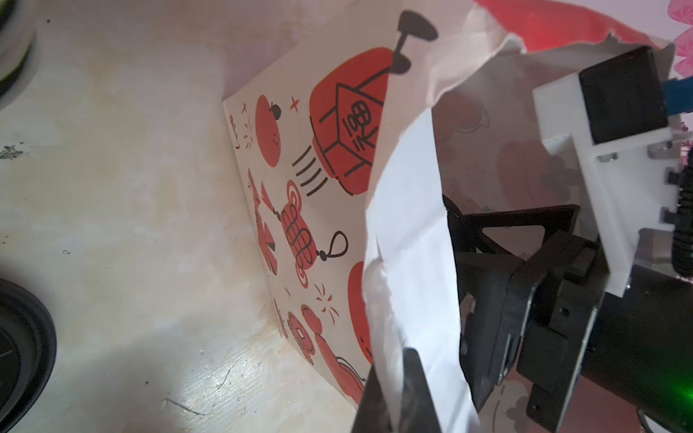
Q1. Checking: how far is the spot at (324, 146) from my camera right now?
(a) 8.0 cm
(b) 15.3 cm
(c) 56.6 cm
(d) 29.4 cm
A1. b

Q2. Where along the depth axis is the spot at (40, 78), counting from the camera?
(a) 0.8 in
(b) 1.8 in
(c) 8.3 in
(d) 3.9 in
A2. c

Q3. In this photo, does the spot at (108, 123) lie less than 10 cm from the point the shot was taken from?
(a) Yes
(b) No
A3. b

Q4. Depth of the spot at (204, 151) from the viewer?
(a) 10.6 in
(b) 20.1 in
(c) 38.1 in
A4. a

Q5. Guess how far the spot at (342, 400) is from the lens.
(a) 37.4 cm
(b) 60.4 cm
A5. a

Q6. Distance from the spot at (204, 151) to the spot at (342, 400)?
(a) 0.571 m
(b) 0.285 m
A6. b

